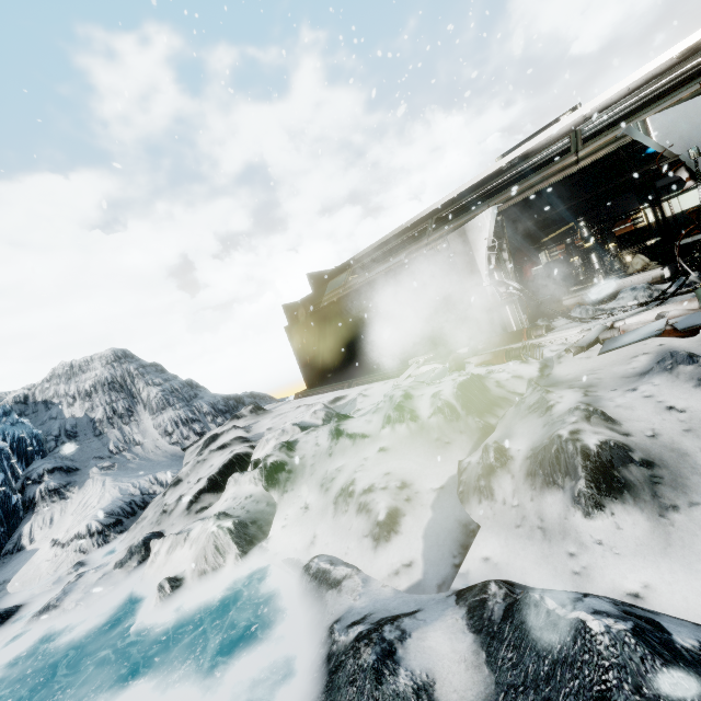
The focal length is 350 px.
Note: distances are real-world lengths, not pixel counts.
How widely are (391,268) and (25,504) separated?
12.0 m

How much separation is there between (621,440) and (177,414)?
1384cm

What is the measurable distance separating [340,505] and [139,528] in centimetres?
560

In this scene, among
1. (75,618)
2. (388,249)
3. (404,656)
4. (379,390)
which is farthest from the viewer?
(388,249)

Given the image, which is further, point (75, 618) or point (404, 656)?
point (75, 618)

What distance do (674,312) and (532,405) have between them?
279 cm

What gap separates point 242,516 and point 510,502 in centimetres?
406

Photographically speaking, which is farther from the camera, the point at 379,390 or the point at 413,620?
the point at 379,390

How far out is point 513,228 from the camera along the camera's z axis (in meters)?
13.8

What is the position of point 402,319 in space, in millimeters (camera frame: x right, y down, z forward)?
(1483, -890, 9992)

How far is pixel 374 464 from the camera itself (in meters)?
5.02

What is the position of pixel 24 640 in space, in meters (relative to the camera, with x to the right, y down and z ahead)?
(-4.80, 4.27, 5.16)

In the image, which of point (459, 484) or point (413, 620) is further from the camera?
point (459, 484)

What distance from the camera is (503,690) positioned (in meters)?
2.00

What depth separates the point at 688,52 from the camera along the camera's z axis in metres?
6.86

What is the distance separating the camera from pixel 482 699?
2.04 m

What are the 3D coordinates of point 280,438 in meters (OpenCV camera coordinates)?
(-1.45, 1.84, 7.30)

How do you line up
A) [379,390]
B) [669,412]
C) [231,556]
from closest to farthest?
[669,412] → [231,556] → [379,390]

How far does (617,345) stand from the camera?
498cm

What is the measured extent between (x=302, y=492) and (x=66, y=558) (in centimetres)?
603

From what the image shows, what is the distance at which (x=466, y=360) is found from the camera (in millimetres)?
7453

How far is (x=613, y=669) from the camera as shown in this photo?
1633 mm

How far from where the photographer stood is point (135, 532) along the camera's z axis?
24.8ft
